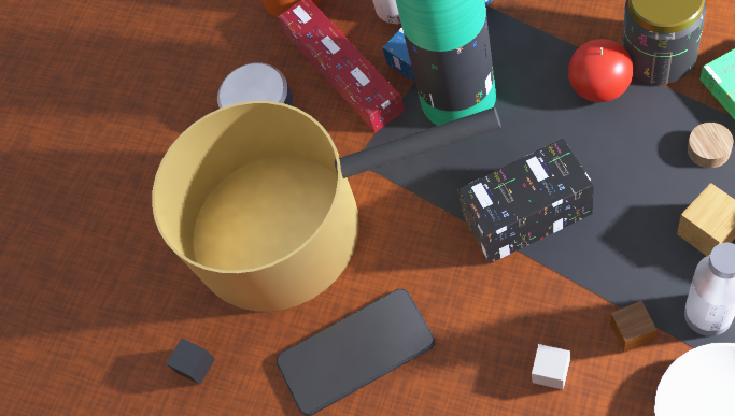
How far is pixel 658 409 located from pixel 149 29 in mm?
782

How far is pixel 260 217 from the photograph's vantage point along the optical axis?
3.775 feet

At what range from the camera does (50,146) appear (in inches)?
49.34

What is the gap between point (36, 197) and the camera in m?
1.223

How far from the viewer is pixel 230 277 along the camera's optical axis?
39.90 inches

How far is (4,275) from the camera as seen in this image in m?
1.182

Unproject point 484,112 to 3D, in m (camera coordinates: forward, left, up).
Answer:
(0.998, -0.116, 0.095)

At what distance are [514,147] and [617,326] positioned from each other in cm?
24.8

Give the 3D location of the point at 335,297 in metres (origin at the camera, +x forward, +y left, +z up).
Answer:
(1.095, 0.035, -0.097)

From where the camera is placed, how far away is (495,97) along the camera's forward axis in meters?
1.167

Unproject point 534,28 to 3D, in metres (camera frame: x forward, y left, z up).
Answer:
(1.203, -0.199, 0.214)

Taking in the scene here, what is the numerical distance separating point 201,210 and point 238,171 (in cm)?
6.2

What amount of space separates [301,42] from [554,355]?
0.484m

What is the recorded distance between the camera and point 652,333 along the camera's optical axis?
0.988 m

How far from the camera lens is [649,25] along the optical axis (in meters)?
1.051

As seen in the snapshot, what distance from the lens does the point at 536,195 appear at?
1028 mm
